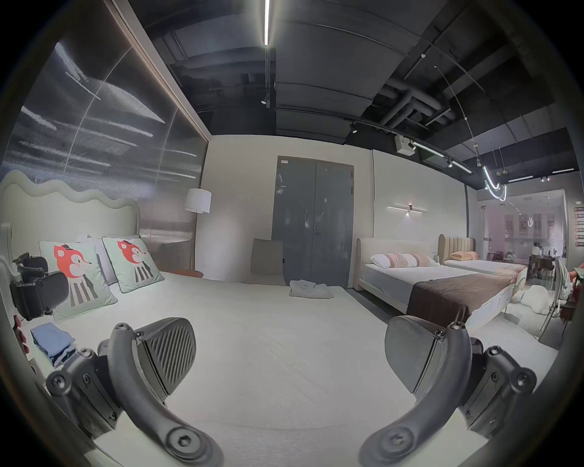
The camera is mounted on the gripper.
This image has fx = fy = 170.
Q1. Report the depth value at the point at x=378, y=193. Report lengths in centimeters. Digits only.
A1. 308.6

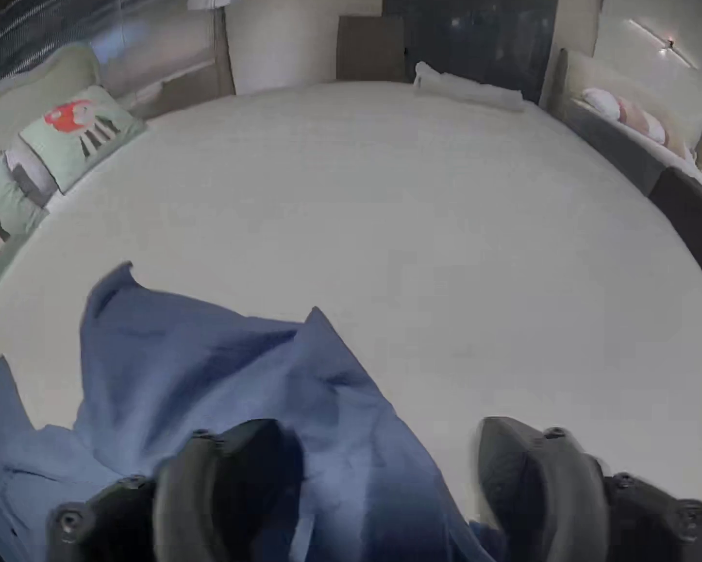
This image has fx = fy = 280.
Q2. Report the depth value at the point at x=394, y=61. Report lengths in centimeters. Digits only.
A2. 121.6

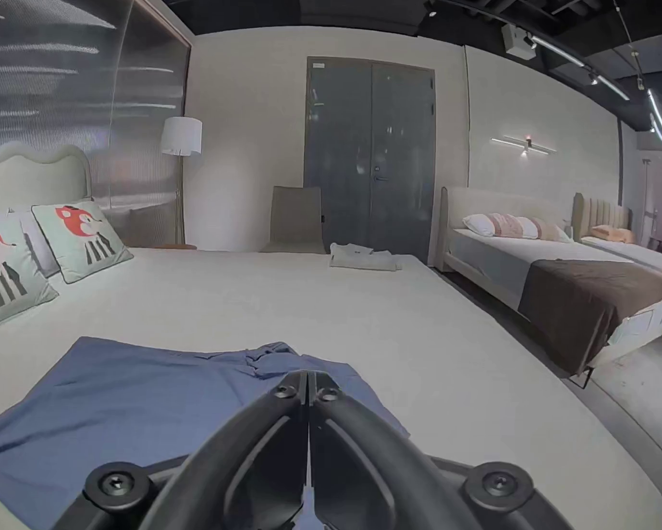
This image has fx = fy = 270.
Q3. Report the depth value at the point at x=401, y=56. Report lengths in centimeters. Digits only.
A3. 245.4

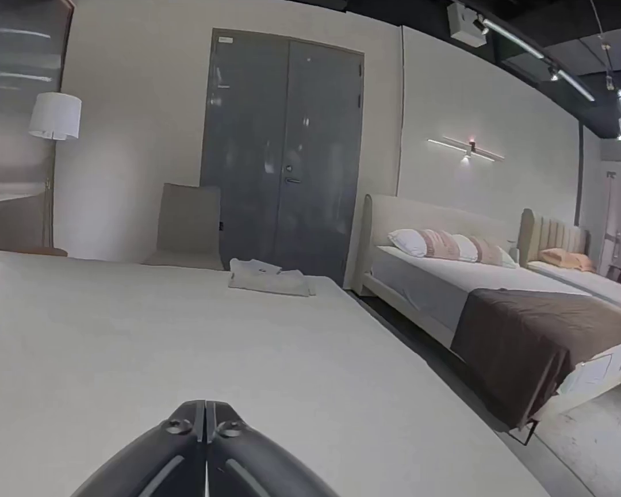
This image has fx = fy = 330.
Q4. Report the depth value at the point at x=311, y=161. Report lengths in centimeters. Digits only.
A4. 296.8

